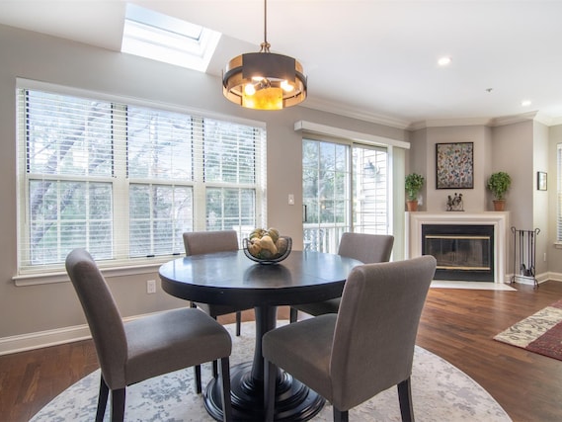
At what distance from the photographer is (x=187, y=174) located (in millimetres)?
3113

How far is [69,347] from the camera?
2.49m

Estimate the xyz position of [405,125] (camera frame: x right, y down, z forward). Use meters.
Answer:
(1.97, -1.36, 4.81)

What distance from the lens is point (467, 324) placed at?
111 inches

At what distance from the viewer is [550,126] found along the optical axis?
15.0 feet

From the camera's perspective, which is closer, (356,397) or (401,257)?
(356,397)

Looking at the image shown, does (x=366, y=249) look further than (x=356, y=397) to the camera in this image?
Yes

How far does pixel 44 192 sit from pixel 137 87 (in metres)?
1.17

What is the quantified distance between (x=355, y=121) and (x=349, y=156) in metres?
0.51

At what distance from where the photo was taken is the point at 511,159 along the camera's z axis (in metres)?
4.47

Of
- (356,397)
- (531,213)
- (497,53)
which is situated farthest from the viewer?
(531,213)

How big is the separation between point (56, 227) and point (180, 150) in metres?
1.20

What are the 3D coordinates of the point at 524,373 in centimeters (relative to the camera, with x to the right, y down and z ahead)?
(161, 107, 197)

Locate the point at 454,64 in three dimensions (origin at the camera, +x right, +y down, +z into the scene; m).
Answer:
(1.67, -1.40, 2.90)

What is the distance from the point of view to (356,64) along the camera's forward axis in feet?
9.69

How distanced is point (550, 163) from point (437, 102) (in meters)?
2.32

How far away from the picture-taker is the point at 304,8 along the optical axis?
6.94ft

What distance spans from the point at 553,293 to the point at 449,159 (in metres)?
2.21

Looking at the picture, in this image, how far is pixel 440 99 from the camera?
12.5ft

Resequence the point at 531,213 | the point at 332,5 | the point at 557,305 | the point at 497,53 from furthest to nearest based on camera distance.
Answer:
the point at 531,213, the point at 557,305, the point at 497,53, the point at 332,5

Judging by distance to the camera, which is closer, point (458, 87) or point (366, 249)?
point (366, 249)

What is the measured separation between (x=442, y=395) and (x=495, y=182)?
149 inches

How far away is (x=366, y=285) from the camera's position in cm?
102
